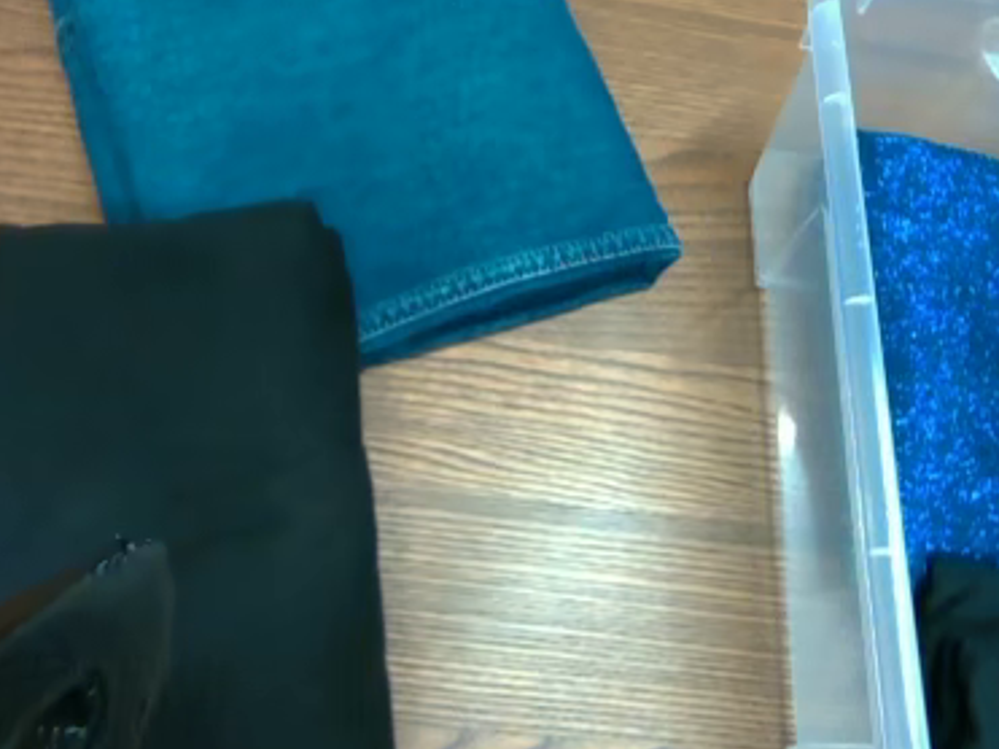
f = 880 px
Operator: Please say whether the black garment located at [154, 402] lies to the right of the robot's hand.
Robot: No.
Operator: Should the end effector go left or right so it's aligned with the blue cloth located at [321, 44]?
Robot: Left.
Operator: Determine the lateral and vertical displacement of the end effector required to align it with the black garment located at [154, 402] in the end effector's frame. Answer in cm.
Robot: Left by 14.9 cm and down by 9.9 cm.
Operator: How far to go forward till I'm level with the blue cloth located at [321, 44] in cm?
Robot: 32.4 cm.
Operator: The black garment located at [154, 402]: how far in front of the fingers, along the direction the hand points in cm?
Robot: 18.2 cm.
